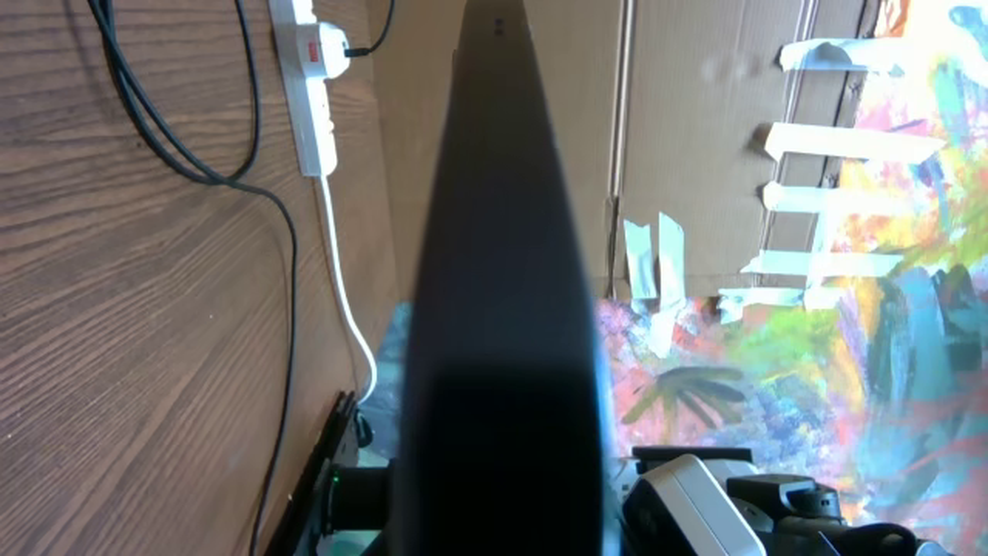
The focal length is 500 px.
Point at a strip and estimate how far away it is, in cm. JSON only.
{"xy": [794, 138], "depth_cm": 92.9}
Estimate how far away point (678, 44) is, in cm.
86.4
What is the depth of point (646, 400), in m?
1.172
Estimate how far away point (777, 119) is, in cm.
91.7
